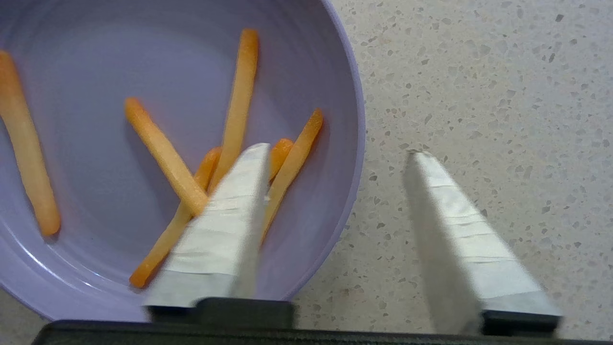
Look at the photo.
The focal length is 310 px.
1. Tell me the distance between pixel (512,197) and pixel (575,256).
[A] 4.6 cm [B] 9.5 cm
A
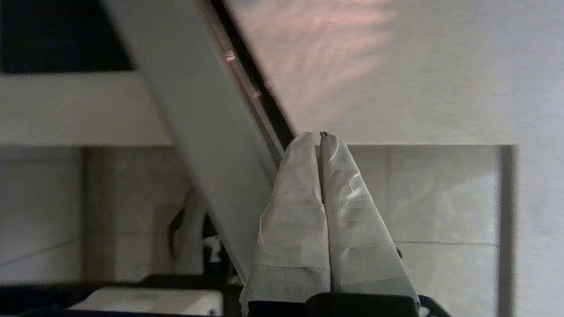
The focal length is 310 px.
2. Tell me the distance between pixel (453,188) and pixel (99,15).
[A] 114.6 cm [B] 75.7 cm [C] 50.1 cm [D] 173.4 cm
A
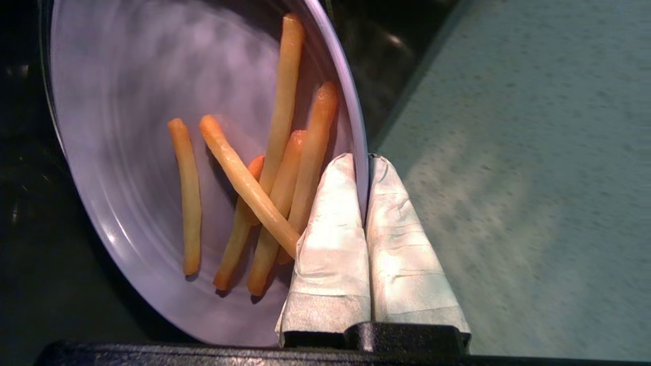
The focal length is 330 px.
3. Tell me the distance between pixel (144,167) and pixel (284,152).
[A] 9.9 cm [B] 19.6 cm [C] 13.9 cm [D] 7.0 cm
A
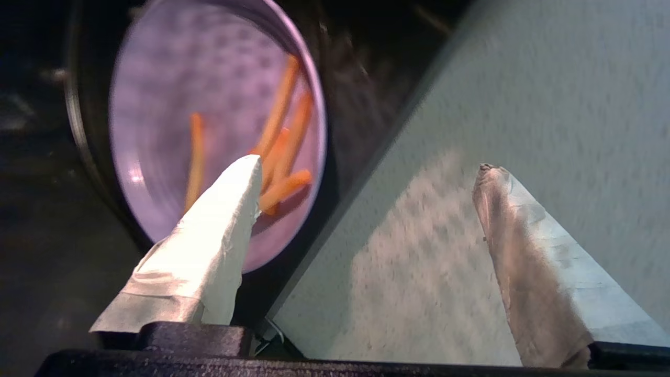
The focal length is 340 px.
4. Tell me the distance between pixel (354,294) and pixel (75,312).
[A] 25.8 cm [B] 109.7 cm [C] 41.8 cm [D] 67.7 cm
A
